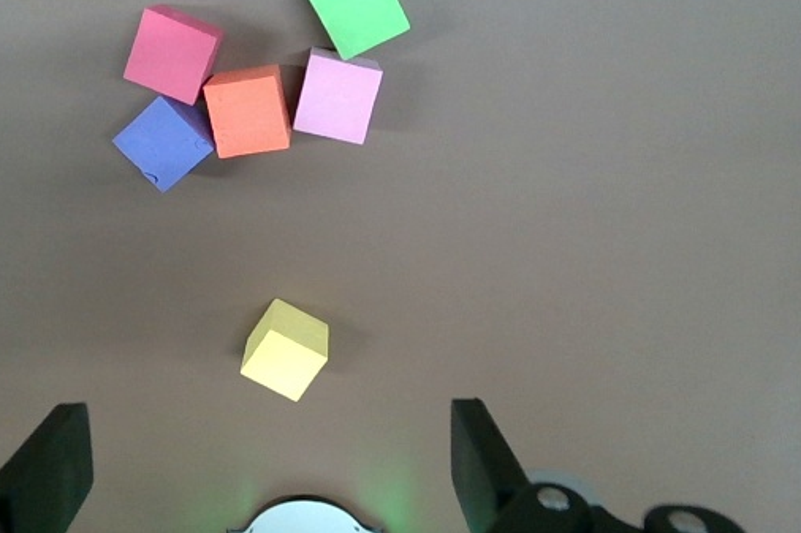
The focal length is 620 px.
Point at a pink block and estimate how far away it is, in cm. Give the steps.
Pixel: (173, 54)
Edges: (134, 38), (211, 68)
Span in pixels = sqrt((211 - 134)**2 + (68 - 38)**2) = 83 px
True span ~ 6.3 cm
Distance = focal length * true span / span in pixels = 620 * 6.3 / 83 = 47.1 cm
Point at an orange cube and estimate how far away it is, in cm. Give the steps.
Pixel: (247, 106)
Edges: (210, 119), (285, 104)
Span in pixels = sqrt((285 - 210)**2 + (119 - 104)**2) = 76 px
True span ~ 6.2 cm
Distance = focal length * true span / span in pixels = 620 * 6.2 / 76 = 50.6 cm
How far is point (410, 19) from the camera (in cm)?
52.5
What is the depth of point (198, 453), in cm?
69.0
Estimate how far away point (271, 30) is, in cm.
53.2
